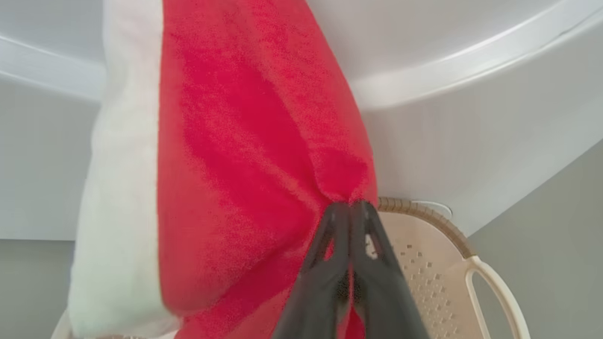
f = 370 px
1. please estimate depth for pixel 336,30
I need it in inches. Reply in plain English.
The depth of pixel 336,30 is 7.2 inches.
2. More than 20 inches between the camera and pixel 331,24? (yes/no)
No.
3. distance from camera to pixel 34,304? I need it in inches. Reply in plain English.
From where the picture was taken, pixel 34,304 is about 14.8 inches away.
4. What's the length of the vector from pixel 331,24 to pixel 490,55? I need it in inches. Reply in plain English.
Measured point to point, pixel 331,24 and pixel 490,55 are 3.5 inches apart.
